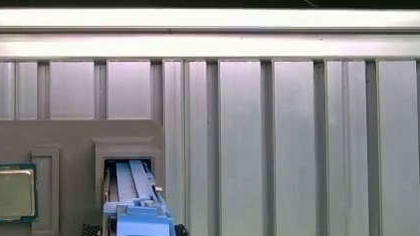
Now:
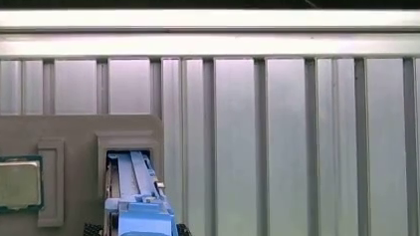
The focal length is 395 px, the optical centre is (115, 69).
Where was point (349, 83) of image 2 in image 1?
[360, 86]
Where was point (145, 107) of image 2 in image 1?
[146, 111]
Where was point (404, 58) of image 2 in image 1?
[417, 60]
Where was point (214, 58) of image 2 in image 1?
[218, 60]
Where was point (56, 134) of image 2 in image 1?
[51, 141]
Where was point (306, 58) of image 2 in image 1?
[314, 60]
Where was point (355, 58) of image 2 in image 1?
[366, 60]
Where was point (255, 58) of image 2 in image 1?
[261, 60]
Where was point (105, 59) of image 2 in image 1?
[104, 61]
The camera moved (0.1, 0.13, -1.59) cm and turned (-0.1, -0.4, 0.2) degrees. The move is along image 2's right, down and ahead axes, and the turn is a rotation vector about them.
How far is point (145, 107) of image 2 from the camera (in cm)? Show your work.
Match in image 1: (146, 111)
Lens distortion: small
With the camera's turn undone = (146, 111) rotated by (0.1, 0.4, -0.2) degrees = (149, 110)
Parallax in x = 149 - 145 = 4 px, too small to triangulate
Depth ≈ 29.2 cm
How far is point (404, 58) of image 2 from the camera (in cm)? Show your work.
Match in image 1: (417, 60)
Lens distortion: too large to triangulate
Depth ≈ 30.6 cm
